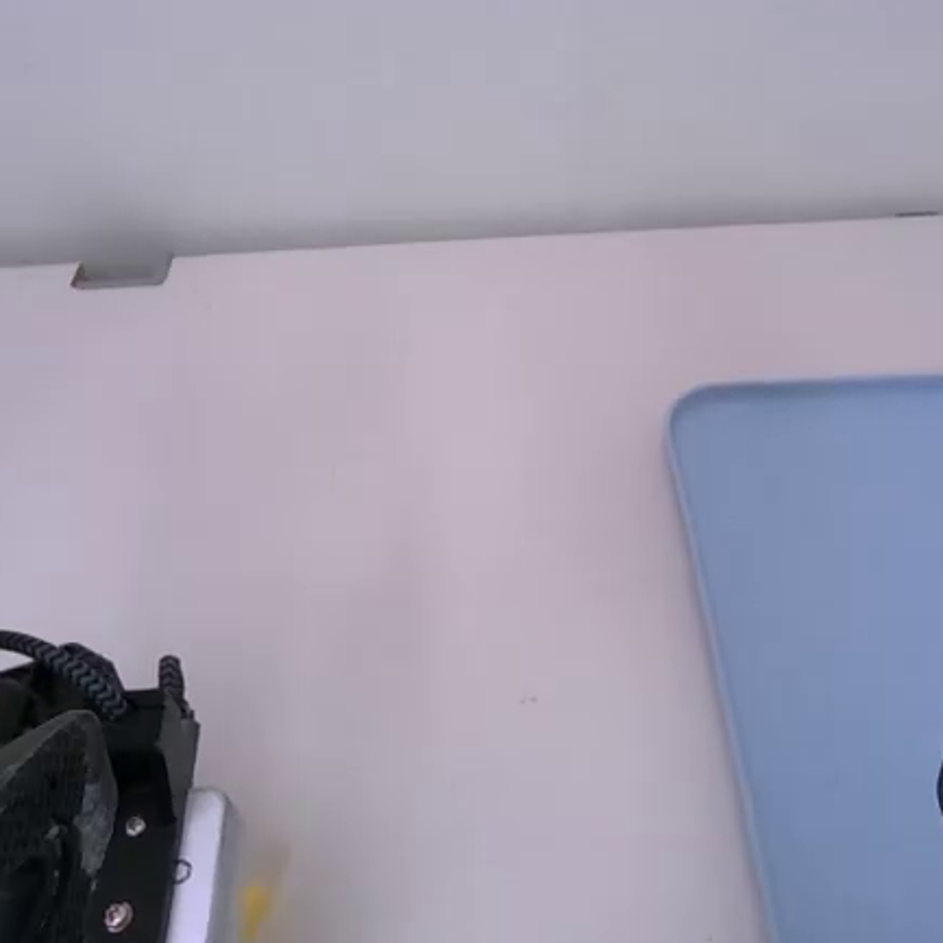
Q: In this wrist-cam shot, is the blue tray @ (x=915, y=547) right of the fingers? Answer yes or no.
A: yes
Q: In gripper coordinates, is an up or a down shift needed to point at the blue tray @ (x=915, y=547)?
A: down
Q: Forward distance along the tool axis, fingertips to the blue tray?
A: 290 mm
